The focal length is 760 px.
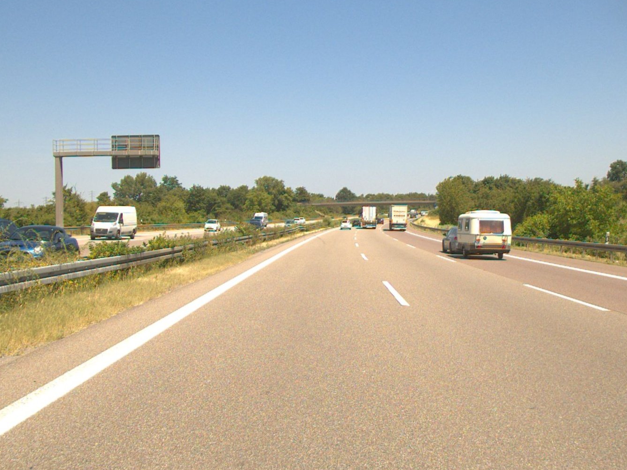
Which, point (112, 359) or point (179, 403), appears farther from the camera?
point (112, 359)

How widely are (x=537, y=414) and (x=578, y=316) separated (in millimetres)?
7198

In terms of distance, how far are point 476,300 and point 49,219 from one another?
61040 mm

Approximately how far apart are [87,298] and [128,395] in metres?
6.79

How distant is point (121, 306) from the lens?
44.9ft

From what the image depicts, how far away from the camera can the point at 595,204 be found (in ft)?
178

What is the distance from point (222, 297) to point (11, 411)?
921cm

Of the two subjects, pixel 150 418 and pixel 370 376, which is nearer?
pixel 150 418

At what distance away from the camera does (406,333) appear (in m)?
10.6

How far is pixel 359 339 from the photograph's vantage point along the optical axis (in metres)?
10.1

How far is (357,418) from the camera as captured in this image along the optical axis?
5.99 meters

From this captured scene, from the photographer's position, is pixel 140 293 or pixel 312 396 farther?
pixel 140 293

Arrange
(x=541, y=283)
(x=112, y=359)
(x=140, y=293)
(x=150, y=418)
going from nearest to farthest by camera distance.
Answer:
(x=150, y=418) → (x=112, y=359) → (x=140, y=293) → (x=541, y=283)

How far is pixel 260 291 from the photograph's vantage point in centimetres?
1681

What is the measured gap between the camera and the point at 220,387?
23.3 feet

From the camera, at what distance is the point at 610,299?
52.1 ft

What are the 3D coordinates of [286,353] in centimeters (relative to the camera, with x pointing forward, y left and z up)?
(895, 32, -132)

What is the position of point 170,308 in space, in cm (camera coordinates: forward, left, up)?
(1342, 250, -123)

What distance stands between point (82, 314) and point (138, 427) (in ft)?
21.4

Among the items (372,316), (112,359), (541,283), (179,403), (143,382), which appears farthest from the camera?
(541,283)

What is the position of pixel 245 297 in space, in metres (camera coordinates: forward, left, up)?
(15.41, 1.37, -1.20)

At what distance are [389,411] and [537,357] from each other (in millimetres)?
3398

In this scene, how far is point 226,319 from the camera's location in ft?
39.4
